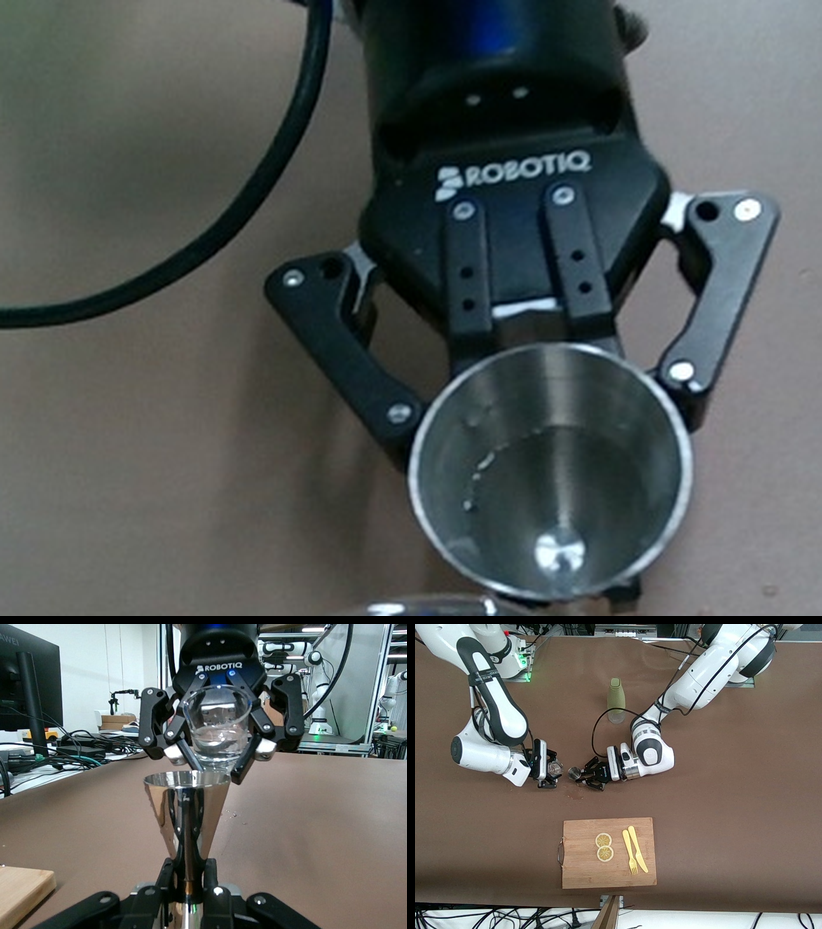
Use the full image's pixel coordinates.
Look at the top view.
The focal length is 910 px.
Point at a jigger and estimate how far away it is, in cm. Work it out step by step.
Position in the image: (550, 472)
Opposite edges: (426, 409), (673, 533)
Span in the image = sqrt((673 - 426)^2 + (533 - 409)^2) = 276 px
Actual span ≈ 5.3 cm
Depth = focal length * actual span / span in the image = 910 * 5.3 / 276 = 17.5 cm
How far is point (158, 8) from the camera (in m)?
0.456
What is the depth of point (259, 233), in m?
0.375
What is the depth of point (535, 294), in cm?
19.8
